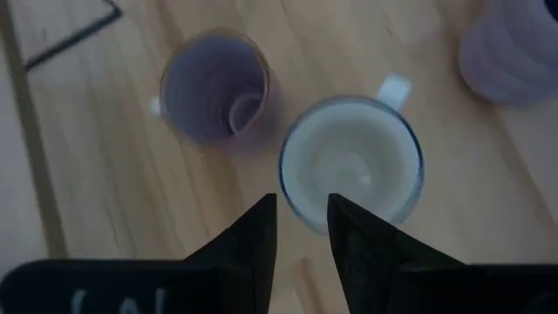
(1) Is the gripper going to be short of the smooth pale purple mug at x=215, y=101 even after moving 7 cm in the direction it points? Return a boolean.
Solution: True
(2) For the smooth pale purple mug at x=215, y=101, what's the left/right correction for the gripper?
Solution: Left: 71 mm
